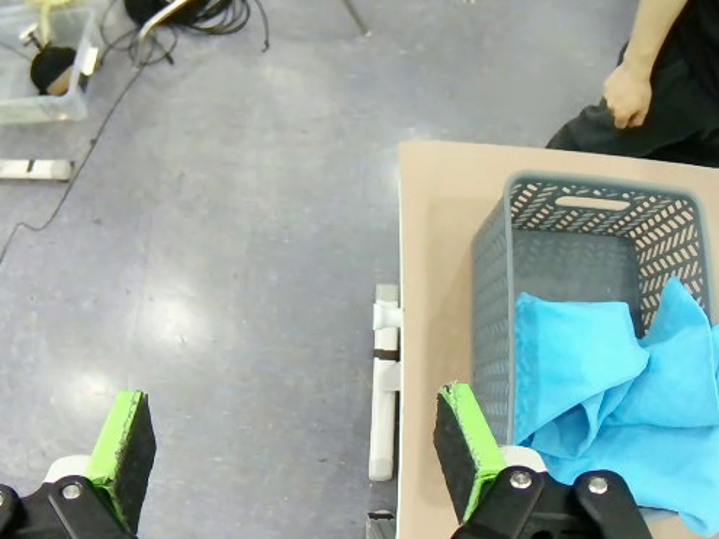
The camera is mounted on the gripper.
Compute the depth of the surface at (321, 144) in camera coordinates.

1.489 m

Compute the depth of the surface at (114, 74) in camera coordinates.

1.493 m

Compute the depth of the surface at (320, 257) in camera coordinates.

1.413 m

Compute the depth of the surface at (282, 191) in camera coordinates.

1.447 m

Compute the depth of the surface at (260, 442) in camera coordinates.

1.290 m

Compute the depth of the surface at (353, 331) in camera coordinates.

1.377 m

